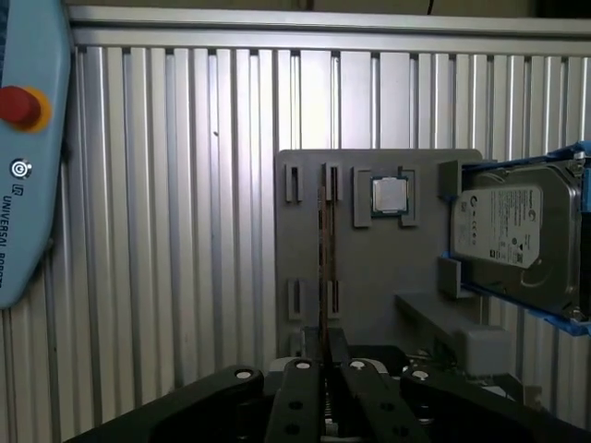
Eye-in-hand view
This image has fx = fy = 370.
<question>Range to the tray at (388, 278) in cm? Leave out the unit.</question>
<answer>36.0</answer>
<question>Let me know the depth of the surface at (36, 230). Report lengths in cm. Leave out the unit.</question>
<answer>30.5</answer>
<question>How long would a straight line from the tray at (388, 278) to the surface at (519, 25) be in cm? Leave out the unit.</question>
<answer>28.4</answer>
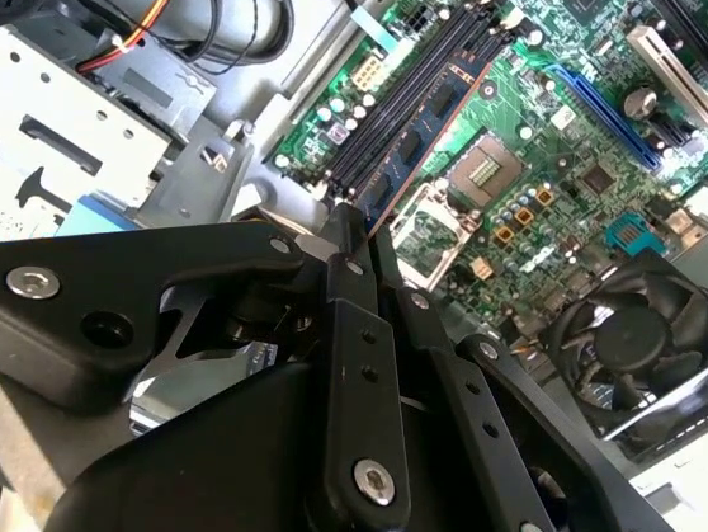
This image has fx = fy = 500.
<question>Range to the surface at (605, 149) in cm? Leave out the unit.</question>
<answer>34.0</answer>
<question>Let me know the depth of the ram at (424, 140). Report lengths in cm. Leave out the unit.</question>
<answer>14.8</answer>
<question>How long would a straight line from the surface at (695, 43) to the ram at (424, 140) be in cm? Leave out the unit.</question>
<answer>26.2</answer>
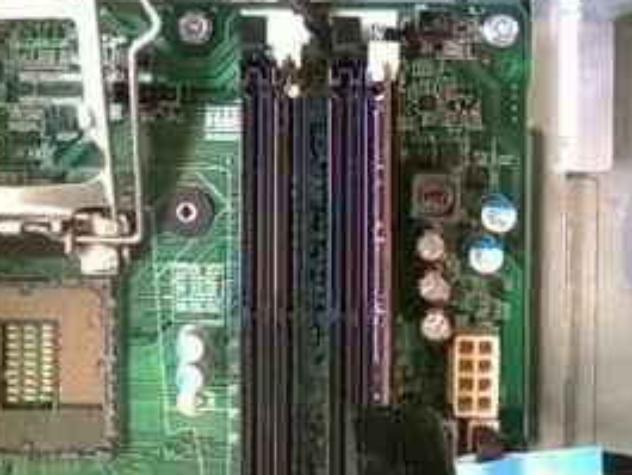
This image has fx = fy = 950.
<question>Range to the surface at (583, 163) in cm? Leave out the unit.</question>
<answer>22.6</answer>
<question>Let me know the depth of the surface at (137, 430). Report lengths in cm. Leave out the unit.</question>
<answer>23.2</answer>
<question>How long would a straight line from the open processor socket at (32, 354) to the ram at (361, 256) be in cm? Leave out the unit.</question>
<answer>8.2</answer>
